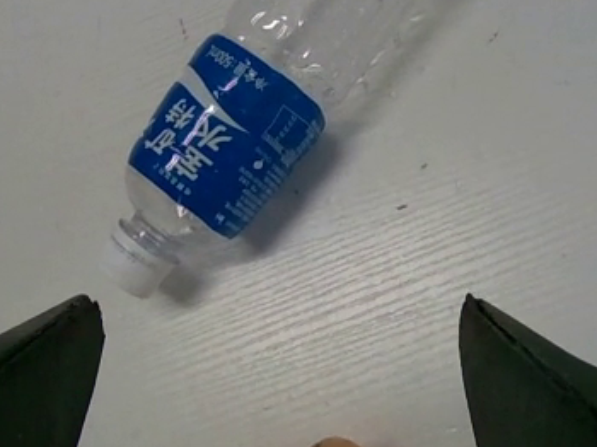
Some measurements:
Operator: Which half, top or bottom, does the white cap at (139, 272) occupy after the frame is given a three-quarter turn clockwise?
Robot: Bottom
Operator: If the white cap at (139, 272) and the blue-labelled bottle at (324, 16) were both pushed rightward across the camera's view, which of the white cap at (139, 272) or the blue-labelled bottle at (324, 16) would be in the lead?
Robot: The blue-labelled bottle
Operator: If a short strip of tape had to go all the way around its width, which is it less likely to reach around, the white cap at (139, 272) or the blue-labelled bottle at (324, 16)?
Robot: The blue-labelled bottle
